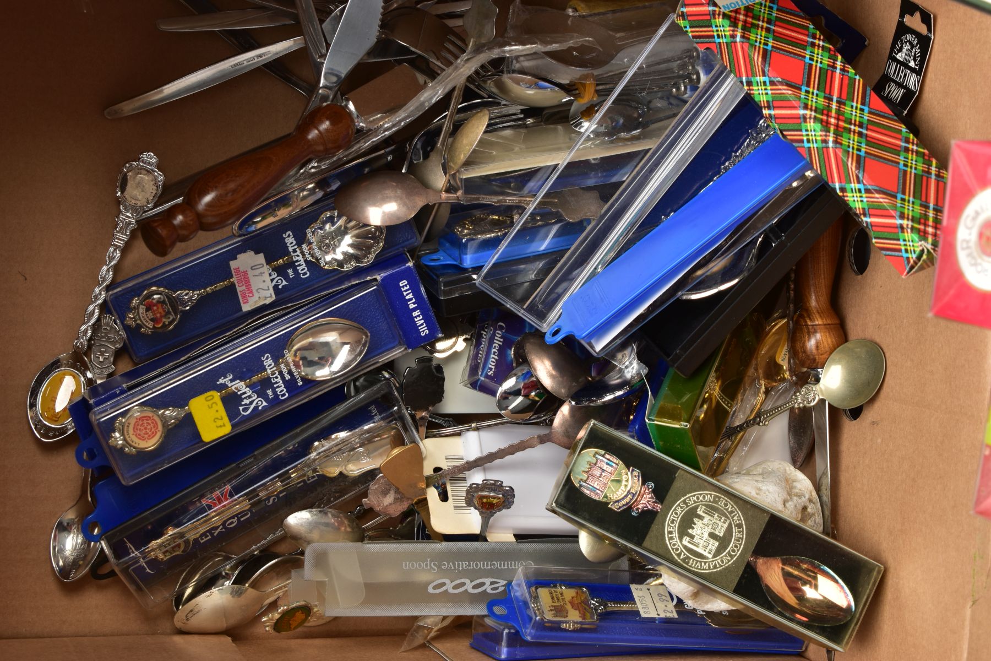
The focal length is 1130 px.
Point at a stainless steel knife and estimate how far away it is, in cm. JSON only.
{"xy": [204, 79], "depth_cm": 46.0}
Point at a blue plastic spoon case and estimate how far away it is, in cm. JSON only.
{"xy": [255, 357], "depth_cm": 44.8}
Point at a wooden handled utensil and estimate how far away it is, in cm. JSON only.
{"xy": [813, 332], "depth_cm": 43.6}
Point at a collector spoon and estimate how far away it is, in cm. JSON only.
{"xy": [107, 332], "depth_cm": 46.4}
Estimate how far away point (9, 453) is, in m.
0.46
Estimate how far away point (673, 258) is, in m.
0.40
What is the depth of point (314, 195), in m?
0.45
